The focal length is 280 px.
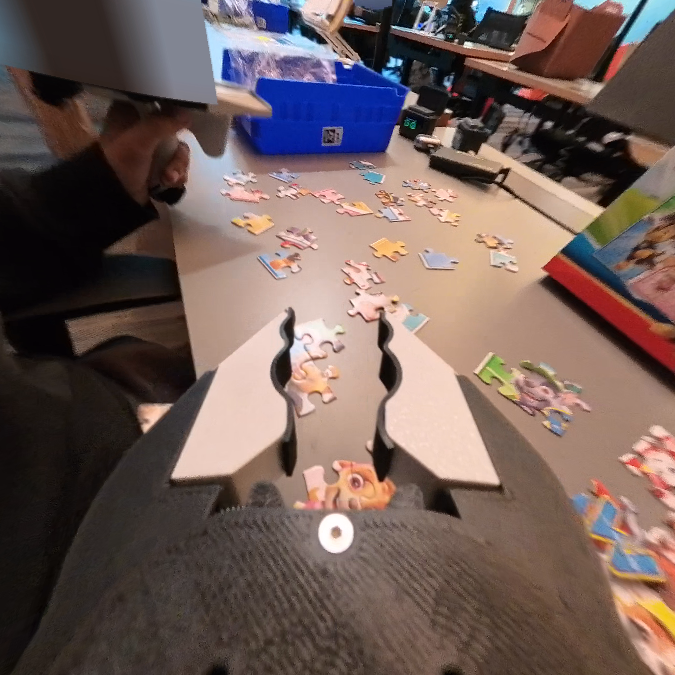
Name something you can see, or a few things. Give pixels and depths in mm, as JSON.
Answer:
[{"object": "orange dog", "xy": [351, 486], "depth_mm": 179}]

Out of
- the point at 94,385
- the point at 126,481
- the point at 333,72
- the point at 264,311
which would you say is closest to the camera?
the point at 126,481

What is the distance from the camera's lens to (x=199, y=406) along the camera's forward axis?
7.9cm

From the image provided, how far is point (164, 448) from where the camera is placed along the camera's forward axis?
6.8 centimetres

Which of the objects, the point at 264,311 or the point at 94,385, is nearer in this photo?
the point at 94,385

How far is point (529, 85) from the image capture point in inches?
60.43

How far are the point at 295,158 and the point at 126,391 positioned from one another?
463 mm

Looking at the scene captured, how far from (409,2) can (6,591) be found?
3.73 m

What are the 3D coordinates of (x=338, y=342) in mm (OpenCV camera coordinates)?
(1, 5, 250)

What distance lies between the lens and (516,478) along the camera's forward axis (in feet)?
0.21

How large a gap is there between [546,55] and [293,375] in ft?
7.99

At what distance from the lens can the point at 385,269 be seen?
33.2 cm

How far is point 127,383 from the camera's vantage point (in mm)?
231

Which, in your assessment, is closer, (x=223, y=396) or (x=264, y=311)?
(x=223, y=396)

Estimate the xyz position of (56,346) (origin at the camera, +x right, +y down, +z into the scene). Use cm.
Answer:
(-30.5, 1.0, 30.7)

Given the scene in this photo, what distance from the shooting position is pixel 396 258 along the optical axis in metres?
0.35

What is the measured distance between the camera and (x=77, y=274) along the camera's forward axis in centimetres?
29.8

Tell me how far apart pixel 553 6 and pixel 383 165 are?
2.01 meters
